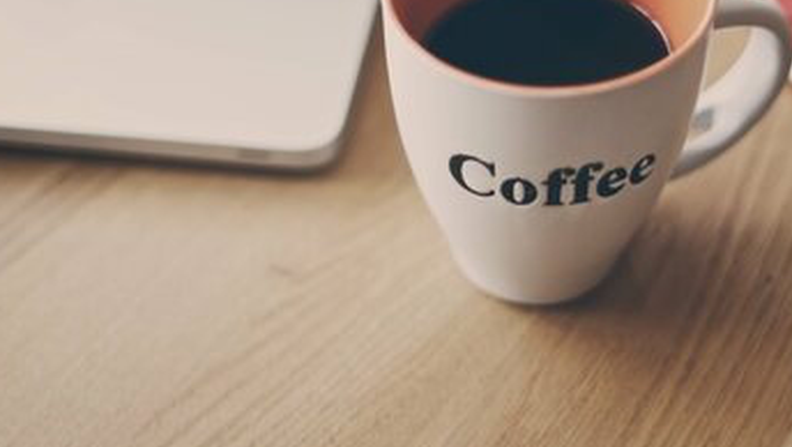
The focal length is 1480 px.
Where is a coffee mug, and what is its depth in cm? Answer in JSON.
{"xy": [567, 139], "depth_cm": 40.1}
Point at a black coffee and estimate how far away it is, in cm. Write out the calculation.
Location: (546, 35)
Endpoints: (429, 33), (664, 38)
Apparent size = sqrt((664 - 429)**2 + (38 - 33)**2) = 235 px
True size ~ 7.3 cm
Depth = focal length * true size / apparent size = 1480 * 7.3 / 235 = 46.0 cm
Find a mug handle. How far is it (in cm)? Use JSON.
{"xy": [742, 74], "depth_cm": 46.2}
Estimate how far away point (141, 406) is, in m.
0.46
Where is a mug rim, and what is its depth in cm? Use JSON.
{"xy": [551, 88], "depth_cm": 40.7}
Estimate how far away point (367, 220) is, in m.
0.50
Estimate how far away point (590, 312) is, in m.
0.47
